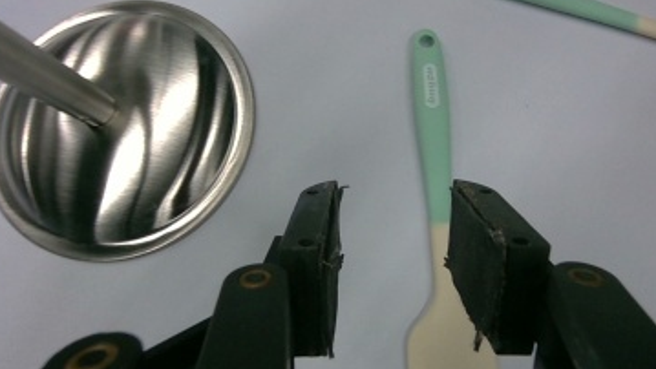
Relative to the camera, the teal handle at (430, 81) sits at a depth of 20.6 centimetres.
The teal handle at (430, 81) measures 1.6 centimetres across.
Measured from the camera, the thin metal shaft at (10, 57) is 13.9 centimetres away.
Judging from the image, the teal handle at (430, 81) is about 10.3 centimetres long.
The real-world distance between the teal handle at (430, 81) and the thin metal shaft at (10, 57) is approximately 17.3 centimetres.
